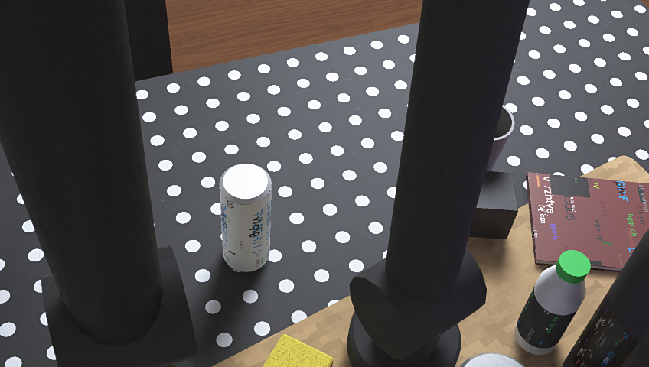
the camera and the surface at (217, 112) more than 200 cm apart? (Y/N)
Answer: N
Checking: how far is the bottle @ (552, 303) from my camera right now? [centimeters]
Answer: It's about 82.3 cm away.
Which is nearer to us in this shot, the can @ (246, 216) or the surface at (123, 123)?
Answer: That's the surface at (123, 123).
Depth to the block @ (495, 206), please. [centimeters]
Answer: Estimated at 94.9 cm.
